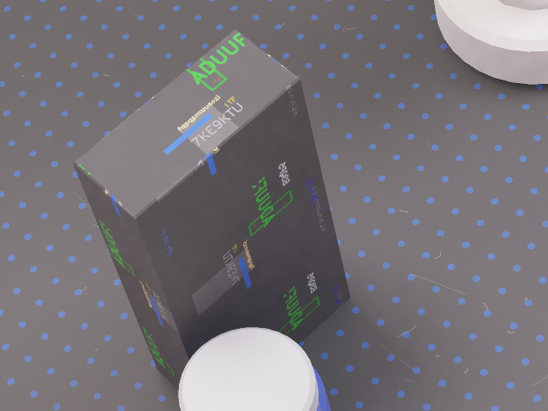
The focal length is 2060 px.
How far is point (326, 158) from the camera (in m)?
1.018
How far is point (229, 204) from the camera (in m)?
0.845
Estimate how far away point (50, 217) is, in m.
1.023
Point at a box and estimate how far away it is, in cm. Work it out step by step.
Pixel: (217, 206)
Edges: (108, 251), (319, 165)
Size in the image = sqrt((319 - 108)**2 + (251 - 165)**2) = 228 px
Actual size ~ 9.7 cm
Distance = focal length * actual size / size in the image = 2060 * 9.7 / 228 = 87.6 cm
